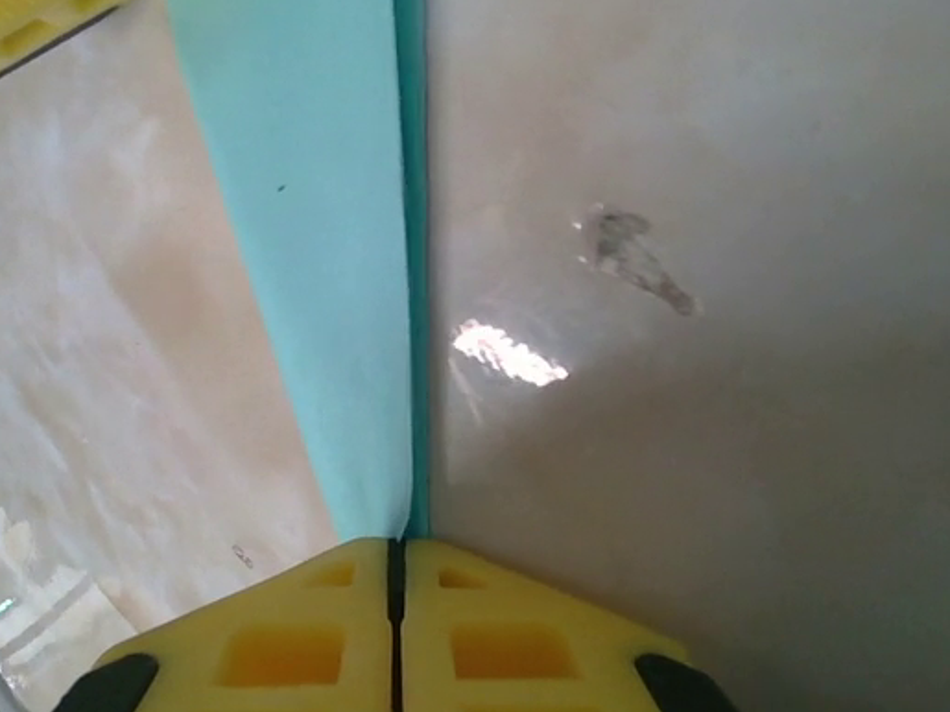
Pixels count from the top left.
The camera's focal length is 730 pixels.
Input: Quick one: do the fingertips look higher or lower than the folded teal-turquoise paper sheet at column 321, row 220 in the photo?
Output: Lower.
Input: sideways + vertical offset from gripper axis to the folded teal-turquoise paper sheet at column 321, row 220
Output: Left by 0.01 meters, up by 0.04 meters.
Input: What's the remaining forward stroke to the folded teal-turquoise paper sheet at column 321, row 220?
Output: 0.02 meters.
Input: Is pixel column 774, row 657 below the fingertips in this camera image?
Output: Yep.
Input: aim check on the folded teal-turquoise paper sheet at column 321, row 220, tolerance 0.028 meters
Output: Nope.
